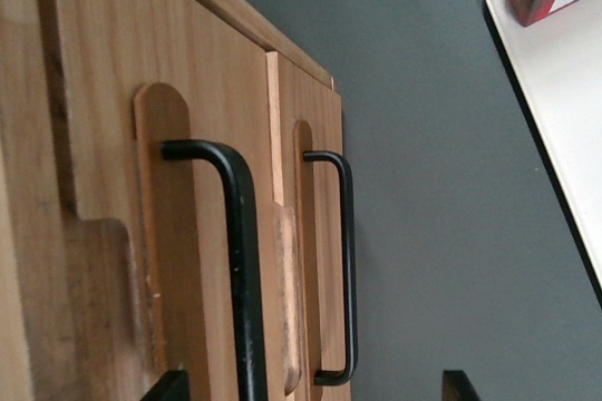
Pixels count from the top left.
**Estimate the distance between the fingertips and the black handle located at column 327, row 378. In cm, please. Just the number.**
16.4

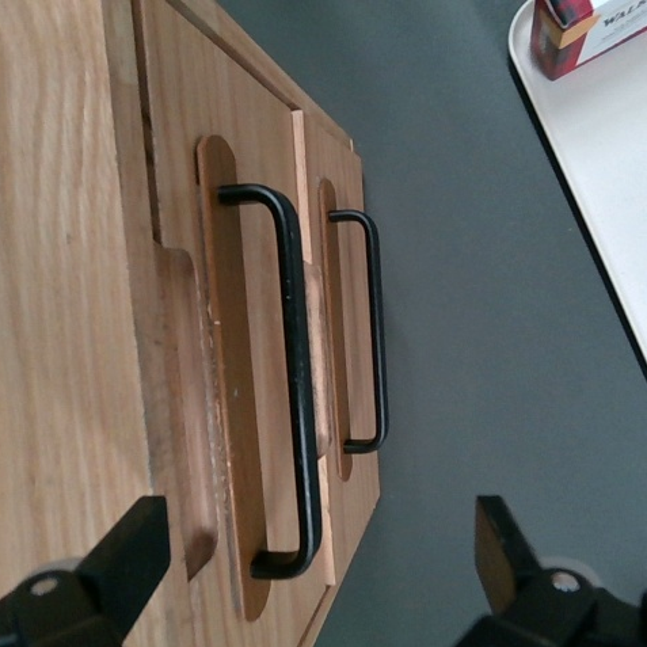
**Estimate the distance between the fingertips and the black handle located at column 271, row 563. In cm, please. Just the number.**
9.0

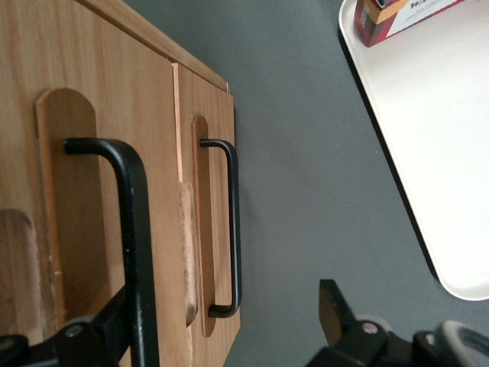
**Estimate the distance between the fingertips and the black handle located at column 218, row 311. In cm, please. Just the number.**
14.3

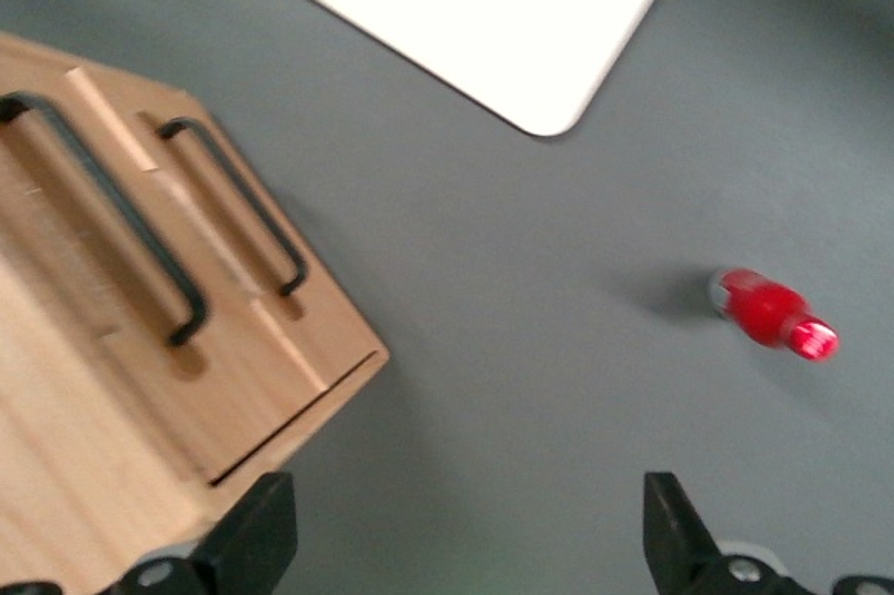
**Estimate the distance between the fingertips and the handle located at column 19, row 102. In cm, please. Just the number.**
34.9

